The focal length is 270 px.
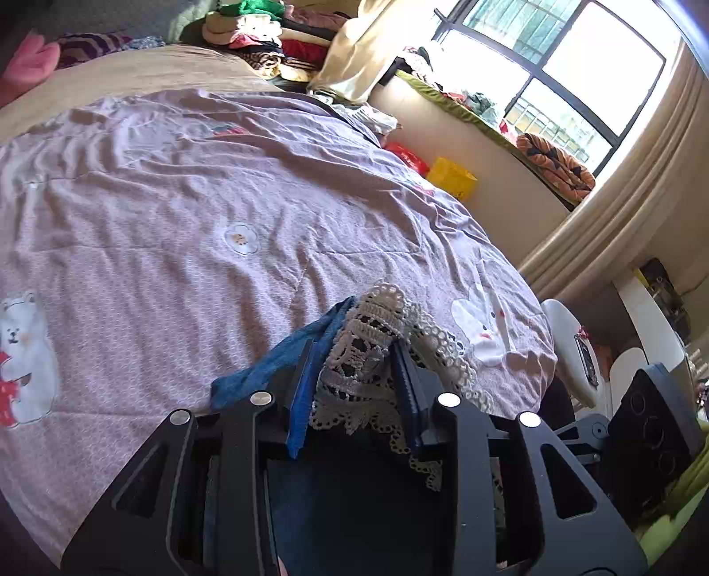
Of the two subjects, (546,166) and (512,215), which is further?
(512,215)

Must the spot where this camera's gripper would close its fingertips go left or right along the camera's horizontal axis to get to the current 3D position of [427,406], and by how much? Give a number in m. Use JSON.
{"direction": "right", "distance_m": 0.022}

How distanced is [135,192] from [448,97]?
5.765 ft

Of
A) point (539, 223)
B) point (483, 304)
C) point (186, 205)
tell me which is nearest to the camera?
point (186, 205)

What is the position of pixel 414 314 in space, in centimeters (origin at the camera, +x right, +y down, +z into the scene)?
(2.5, 1.3, 11.1)

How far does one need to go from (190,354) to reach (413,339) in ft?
0.41

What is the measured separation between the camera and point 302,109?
0.49 m

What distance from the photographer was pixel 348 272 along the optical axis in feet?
0.79

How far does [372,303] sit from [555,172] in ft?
5.27

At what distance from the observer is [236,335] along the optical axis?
6.23 inches

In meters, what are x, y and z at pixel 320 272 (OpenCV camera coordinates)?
(-0.028, -0.009, 0.228)

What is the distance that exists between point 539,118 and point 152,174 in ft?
8.09

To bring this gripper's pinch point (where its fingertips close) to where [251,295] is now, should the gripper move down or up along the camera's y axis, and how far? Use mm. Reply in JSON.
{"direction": "up", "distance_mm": 26}

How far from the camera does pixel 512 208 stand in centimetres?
134.8

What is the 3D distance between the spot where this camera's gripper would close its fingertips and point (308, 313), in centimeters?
7.2

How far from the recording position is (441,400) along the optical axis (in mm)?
74

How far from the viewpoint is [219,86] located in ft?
1.63

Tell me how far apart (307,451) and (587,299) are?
1.57 m

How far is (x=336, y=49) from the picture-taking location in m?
1.22

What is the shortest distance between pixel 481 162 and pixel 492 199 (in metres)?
0.23

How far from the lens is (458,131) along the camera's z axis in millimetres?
1393

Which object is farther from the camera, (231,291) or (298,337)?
(231,291)

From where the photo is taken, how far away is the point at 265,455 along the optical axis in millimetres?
61

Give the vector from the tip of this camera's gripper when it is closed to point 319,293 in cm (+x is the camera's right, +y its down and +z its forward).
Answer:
(-2.6, -2.6, 8.0)

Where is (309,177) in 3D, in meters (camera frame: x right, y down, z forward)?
(-0.056, -0.133, 0.326)

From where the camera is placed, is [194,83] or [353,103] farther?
[353,103]

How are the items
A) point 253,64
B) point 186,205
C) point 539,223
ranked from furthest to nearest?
point 539,223 → point 253,64 → point 186,205
